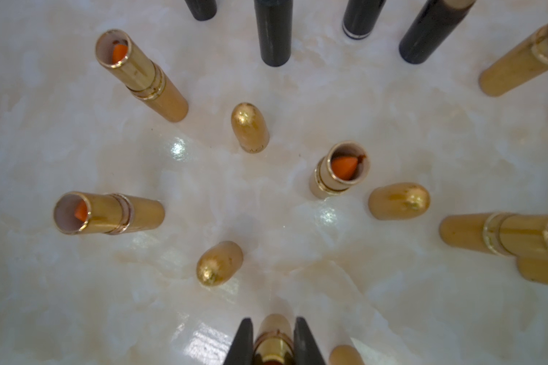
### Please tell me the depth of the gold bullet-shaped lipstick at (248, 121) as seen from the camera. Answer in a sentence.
From where the picture was taken, the gold bullet-shaped lipstick at (248, 121) is about 0.120 m away.

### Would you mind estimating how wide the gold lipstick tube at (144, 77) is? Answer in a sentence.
The gold lipstick tube at (144, 77) is roughly 0.017 m across.

